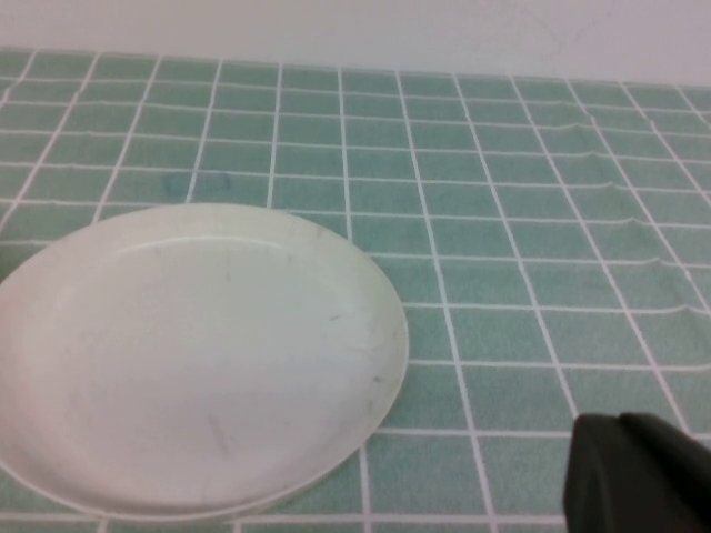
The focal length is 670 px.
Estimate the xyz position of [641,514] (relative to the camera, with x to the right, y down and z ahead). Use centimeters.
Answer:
(3.5, 2.9, 8.1)

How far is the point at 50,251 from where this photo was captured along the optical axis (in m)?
0.332

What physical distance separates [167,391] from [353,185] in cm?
18.8

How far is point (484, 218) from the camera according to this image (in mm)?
412

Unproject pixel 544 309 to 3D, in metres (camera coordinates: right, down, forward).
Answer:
(0.105, 0.019, 0.357)

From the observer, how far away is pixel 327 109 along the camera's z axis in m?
0.491

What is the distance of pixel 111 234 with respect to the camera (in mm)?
349

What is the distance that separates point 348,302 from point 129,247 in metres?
0.118

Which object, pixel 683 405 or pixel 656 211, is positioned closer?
pixel 683 405

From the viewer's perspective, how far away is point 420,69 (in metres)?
0.545

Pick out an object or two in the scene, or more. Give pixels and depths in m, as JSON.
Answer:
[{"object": "white plate", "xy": [194, 355], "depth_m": 0.310}]

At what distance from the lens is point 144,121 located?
45.5 centimetres

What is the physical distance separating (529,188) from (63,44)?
14.32 inches

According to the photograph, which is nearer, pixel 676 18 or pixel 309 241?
pixel 309 241

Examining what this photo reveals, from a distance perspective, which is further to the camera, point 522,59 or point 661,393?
point 522,59

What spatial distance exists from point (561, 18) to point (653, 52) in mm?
88

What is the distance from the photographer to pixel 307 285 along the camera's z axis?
35.0 cm

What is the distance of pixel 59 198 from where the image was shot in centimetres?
38.7
